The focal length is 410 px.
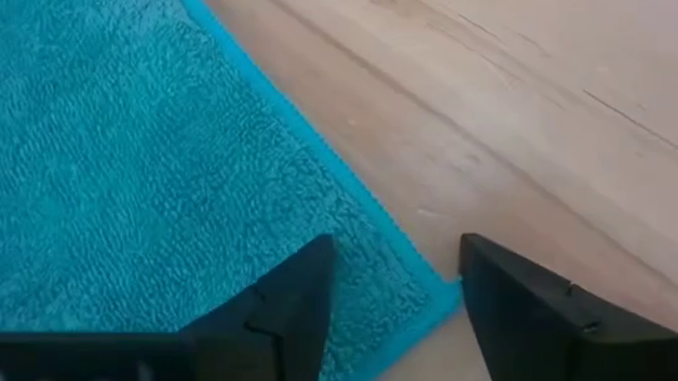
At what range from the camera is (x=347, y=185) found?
111mm

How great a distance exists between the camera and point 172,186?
12.1cm

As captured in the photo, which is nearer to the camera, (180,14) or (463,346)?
(463,346)

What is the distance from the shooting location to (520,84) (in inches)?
4.18

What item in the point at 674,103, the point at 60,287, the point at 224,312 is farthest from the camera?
the point at 60,287

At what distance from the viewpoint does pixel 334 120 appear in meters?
0.115

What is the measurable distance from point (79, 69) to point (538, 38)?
14.1 cm

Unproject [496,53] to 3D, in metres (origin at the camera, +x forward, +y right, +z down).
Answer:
(0.109, 0.044, -0.038)

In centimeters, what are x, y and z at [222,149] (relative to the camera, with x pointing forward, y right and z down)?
(12.0, -3.4, -1.2)

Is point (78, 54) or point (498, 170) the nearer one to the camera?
point (498, 170)

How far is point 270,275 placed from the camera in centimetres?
8.0

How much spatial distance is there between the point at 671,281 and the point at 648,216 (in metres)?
0.016

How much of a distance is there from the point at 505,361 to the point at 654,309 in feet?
0.137

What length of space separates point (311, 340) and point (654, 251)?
8.3 cm

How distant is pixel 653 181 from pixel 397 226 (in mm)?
64

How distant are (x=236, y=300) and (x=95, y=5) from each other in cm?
12.2

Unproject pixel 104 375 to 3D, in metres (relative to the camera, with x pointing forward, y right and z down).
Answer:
(0.037, -0.021, 0.017)

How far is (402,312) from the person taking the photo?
10.2 cm

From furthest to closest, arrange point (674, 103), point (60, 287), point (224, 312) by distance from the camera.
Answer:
point (60, 287), point (674, 103), point (224, 312)

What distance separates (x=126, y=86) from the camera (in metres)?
0.129

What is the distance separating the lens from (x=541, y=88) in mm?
105

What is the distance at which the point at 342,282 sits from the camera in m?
0.106
